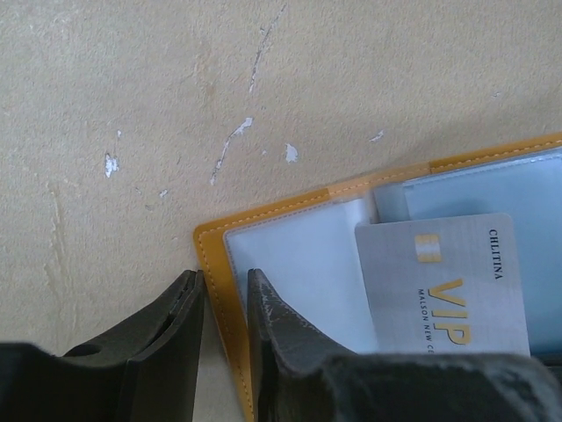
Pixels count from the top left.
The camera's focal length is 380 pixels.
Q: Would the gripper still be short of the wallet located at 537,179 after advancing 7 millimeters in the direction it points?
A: yes
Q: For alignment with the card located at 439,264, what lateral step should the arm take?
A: right: 79 millimeters
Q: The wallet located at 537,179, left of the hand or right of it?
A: right
